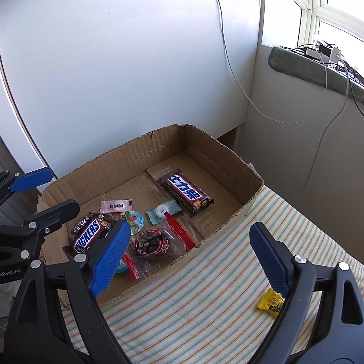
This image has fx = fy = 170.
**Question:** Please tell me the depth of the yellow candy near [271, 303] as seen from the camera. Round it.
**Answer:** About 0.14 meters.

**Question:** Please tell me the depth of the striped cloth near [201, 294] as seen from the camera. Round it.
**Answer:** About 0.17 meters.

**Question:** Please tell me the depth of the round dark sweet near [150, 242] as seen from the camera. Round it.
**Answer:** About 0.17 meters.

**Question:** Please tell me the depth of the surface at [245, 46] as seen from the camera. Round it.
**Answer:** About 0.36 meters.

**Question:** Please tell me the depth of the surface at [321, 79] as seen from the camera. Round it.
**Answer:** About 0.29 meters.

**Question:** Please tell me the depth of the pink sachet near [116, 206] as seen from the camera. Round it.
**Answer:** About 0.23 meters.

